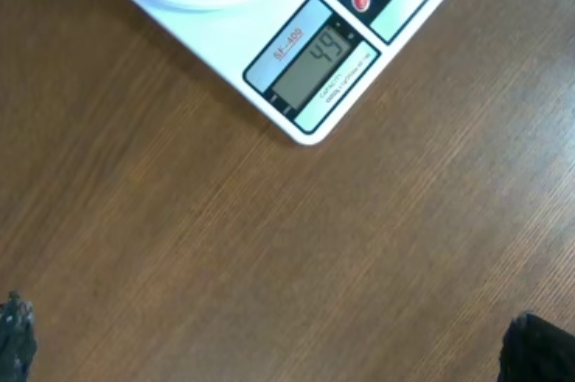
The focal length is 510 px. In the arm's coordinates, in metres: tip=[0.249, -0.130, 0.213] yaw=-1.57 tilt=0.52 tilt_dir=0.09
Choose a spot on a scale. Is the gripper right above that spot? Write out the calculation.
Scale: pixel (297, 16)
Spot straight below the gripper: (290, 234)
Gap right in the image ≈ 0.003 m
Gap up in the image ≈ 0.132 m
Image right, in the arm's axes = (cos(yaw), sin(yaw)) = (cos(-1.57), sin(-1.57)) = (0.001, -1.000)
Image up, in the arm's axes = (-sin(yaw), cos(yaw)) = (1.000, 0.001)
Move = gap right × image right + gap up × image up = 0.003 × (0.001, -1.000) + 0.132 × (1.000, 0.001) = (0.132, -0.003) m
New position = tip + move = (0.249, -0.130) + (0.132, -0.003) = (0.381, -0.133) m
Length of the move = √(0.132² + (-0.003)²) = 0.132 m
Lined up (within 0.02 m)? 0.132 ≥ 0.02, so no
